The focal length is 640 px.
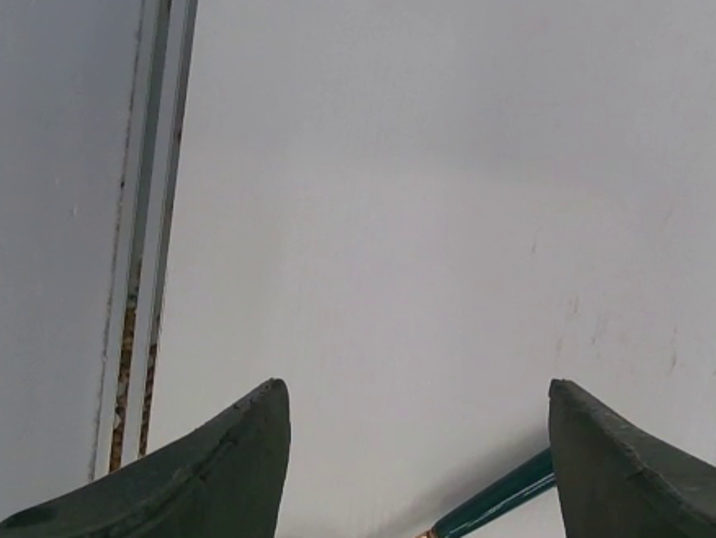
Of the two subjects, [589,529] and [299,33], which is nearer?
[589,529]

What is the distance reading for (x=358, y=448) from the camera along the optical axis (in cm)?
30.4

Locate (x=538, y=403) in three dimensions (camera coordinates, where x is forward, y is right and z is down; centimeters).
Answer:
(27.7, 8.1, 6.0)

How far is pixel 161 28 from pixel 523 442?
0.294 m

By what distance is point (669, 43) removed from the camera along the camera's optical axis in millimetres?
265

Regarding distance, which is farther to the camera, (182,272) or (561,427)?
(182,272)

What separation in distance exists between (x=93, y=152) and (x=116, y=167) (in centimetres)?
1.9

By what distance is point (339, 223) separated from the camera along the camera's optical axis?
0.310 m

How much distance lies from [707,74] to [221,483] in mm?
259

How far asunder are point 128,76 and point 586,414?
0.347 m

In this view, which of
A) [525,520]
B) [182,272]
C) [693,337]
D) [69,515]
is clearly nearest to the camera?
[69,515]

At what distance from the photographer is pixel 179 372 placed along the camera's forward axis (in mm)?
336

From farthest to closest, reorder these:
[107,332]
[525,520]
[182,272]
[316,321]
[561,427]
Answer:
[107,332], [182,272], [316,321], [525,520], [561,427]

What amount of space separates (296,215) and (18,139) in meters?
0.135

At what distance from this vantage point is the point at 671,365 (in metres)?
0.259

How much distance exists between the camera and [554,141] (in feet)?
0.914

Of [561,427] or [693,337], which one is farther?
[693,337]

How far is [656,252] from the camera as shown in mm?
263

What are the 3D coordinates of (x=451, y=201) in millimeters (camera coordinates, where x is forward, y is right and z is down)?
(293, 43, -31)

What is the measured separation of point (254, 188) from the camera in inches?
12.79

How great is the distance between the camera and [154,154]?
14.58 inches

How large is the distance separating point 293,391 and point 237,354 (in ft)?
0.114

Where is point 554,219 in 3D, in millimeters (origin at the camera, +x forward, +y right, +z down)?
(278, 88, -22)
